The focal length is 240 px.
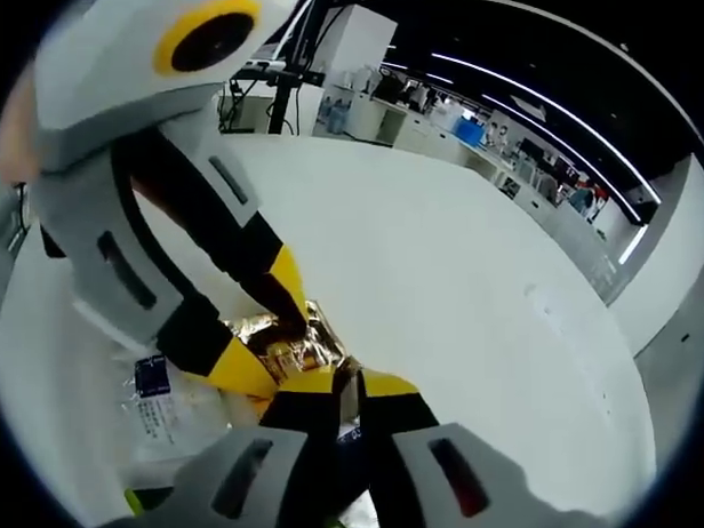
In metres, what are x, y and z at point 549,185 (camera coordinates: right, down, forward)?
(2.942, -1.160, 2.537)

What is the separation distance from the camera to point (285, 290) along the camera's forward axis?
0.369 feet

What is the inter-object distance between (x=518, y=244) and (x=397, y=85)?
130.99 inches

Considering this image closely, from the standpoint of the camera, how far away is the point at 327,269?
180 millimetres

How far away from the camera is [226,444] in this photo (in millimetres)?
45

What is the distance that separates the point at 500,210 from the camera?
51.0 cm

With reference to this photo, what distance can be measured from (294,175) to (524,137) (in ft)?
18.496

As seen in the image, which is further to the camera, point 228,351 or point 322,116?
point 322,116

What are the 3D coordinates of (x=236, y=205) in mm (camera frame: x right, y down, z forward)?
(-50, -26, 93)

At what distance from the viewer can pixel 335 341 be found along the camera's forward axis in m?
0.136

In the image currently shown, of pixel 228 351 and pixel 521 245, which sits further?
pixel 521 245

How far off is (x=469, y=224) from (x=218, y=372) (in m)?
0.378

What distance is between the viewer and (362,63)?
306.1 cm

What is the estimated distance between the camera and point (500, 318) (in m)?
0.206

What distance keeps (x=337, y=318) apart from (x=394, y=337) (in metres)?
0.041

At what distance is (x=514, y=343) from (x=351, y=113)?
12.072 ft

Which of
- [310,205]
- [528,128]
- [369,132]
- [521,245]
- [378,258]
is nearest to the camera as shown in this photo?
[378,258]

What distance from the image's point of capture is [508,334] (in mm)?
192

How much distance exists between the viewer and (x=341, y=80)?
3.172 metres

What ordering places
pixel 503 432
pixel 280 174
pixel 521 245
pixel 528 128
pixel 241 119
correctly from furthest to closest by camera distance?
pixel 528 128, pixel 241 119, pixel 521 245, pixel 280 174, pixel 503 432

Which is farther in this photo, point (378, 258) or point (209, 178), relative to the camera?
point (378, 258)

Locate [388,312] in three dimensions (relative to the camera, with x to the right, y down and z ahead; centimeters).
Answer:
(2.6, 3.5, 16.8)

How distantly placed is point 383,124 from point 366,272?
3707 mm
